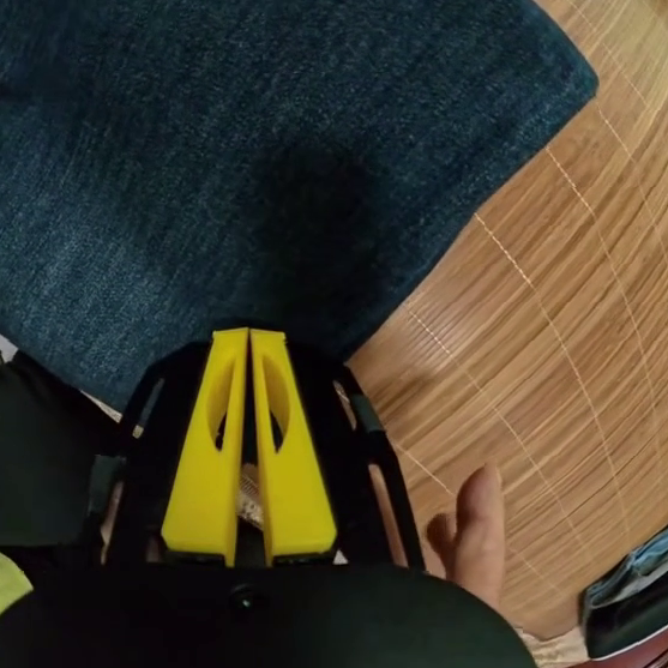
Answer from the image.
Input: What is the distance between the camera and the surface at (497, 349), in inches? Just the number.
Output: 10.5
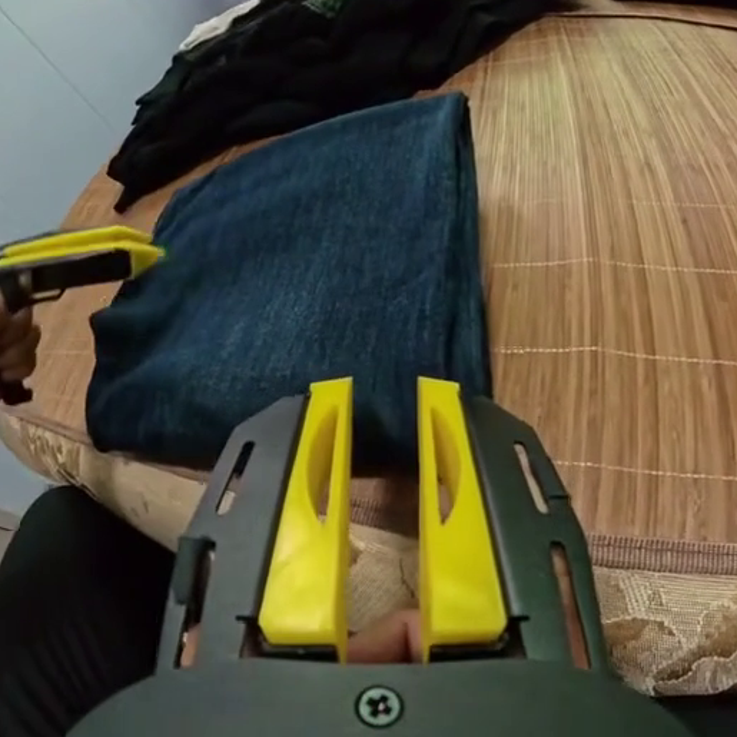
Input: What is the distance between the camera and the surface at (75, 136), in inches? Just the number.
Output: 59.8
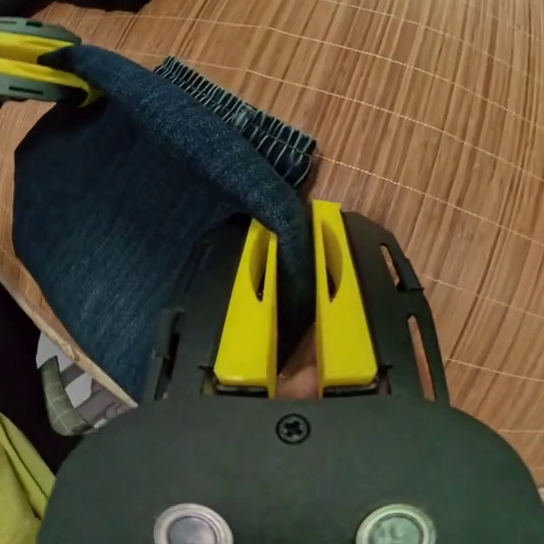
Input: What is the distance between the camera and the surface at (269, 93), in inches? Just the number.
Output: 11.3
